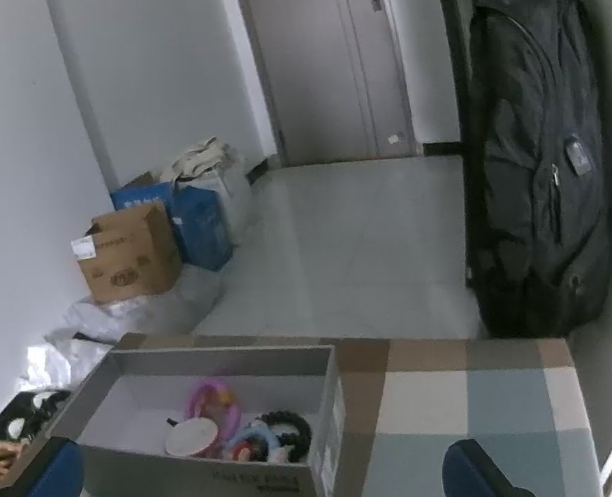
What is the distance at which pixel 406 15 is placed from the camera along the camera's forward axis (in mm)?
2082

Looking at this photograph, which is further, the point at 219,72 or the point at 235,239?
the point at 219,72

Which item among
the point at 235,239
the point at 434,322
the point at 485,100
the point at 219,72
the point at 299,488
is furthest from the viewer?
the point at 219,72

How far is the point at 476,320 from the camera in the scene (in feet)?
3.329

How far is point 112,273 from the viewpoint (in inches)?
45.48

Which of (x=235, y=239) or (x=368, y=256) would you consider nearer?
(x=368, y=256)

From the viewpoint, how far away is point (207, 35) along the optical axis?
206.2 centimetres

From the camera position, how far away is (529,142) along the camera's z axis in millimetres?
381

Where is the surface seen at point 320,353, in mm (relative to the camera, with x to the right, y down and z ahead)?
(10, 67, 271)

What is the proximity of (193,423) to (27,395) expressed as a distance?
97.4 centimetres

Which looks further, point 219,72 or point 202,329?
point 219,72

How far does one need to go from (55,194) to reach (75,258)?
216mm

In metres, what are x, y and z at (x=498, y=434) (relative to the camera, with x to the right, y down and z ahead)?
(0.130, 0.116, 0.244)

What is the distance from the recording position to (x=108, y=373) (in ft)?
0.991

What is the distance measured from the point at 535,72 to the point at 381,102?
7.043 feet

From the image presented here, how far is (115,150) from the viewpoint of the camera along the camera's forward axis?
1.434 meters

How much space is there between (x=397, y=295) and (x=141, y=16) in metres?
1.509

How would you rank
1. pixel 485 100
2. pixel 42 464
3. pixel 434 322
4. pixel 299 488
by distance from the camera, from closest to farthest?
pixel 42 464
pixel 299 488
pixel 485 100
pixel 434 322

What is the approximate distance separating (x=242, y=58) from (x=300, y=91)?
0.405m

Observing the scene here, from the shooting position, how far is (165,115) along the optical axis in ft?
5.686

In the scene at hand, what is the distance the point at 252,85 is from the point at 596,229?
2387 millimetres

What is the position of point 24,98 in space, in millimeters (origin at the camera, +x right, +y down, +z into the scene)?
(-804, -480, 1022)

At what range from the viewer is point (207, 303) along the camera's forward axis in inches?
50.04
